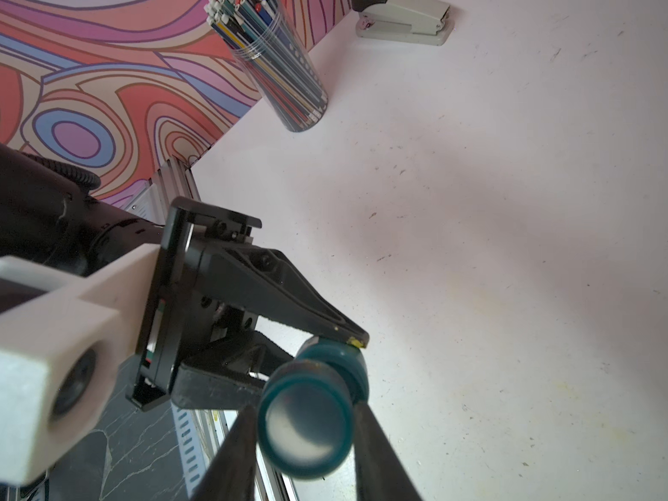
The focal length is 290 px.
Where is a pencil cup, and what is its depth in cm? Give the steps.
Pixel: (275, 61)
Endpoints: (253, 82), (307, 54)
Apparent span = √((307 − 253)² + (82 − 54)²) = 61 px
Actual span ≈ 8.3 cm
Depth = focal length × actual span ÷ apparent span = 290 × 8.3 ÷ 61 = 39.5 cm
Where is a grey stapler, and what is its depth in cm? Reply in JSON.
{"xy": [397, 20], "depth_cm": 40.5}
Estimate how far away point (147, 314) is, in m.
0.139
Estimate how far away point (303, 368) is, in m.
0.096
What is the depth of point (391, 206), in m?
0.361
